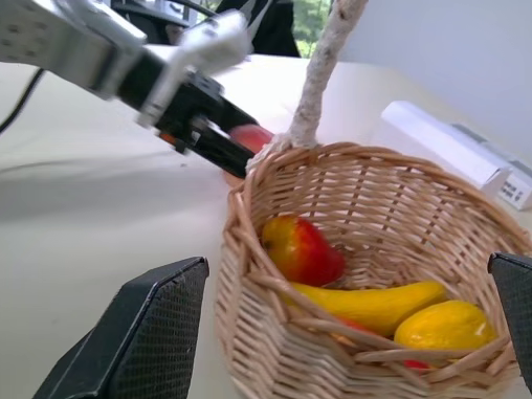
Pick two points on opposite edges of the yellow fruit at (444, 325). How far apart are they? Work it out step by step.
Physical size ≈ 5.6 cm
Opposite edges: (400, 325), (490, 325)
Apparent size = 490 − 400 = 90 px
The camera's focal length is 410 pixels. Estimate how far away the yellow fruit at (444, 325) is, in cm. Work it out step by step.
Distance from the camera = focal length × physical size ÷ apparent size = 410 × 5.6 ÷ 90 = 25.5 cm
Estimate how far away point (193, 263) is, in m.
0.094
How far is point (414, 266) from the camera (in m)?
0.331
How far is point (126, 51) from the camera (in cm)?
28.7
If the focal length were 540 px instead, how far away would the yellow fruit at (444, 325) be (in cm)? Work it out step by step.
Distance from the camera = focal length × physical size ÷ apparent size = 540 × 5.6 ÷ 90 = 33.6 cm
